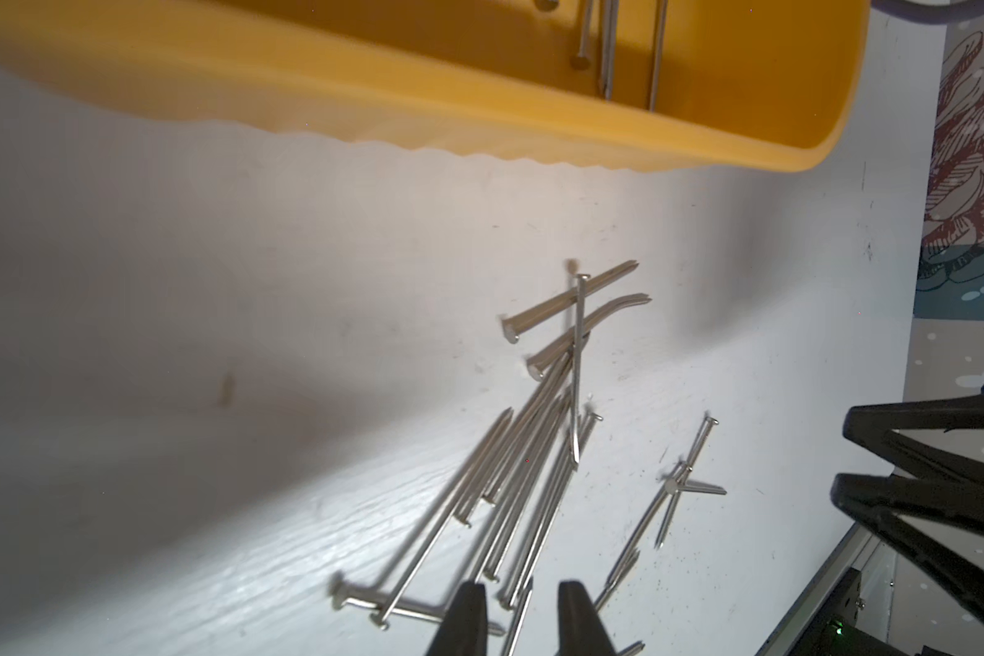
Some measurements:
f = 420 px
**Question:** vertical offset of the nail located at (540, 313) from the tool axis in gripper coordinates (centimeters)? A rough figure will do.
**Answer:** 3 up

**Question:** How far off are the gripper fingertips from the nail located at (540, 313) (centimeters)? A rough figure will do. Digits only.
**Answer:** 9

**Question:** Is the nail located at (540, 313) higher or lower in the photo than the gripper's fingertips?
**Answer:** higher

